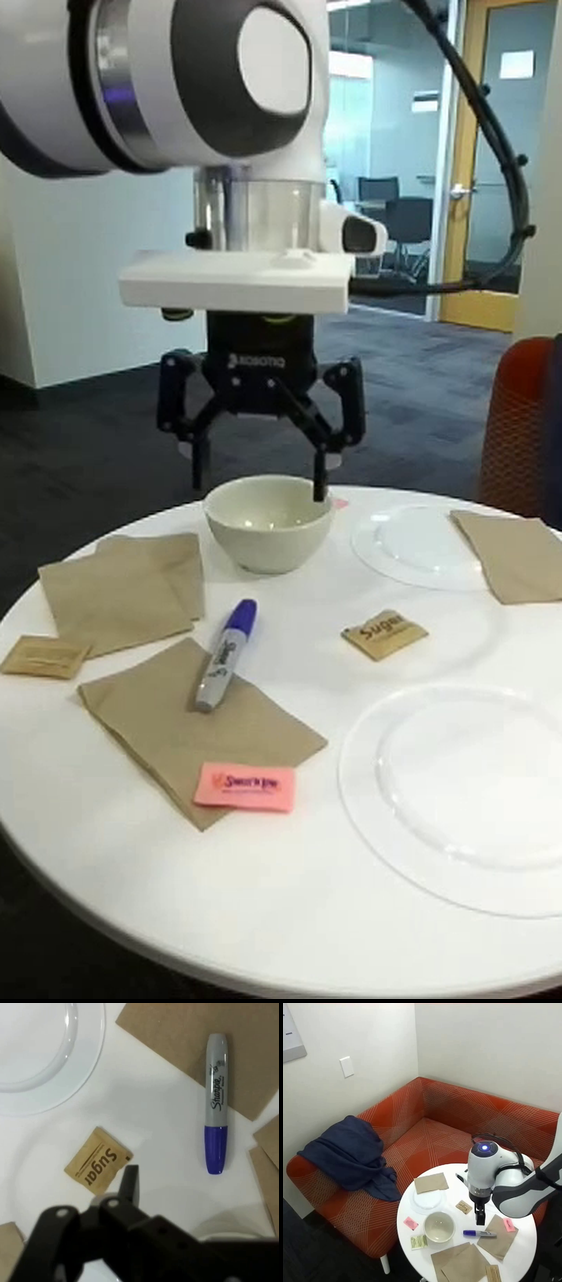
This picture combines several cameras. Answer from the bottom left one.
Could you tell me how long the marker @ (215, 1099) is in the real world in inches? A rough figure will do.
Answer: Approx. 5 in
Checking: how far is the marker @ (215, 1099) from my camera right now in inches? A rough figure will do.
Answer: Approx. 11 in
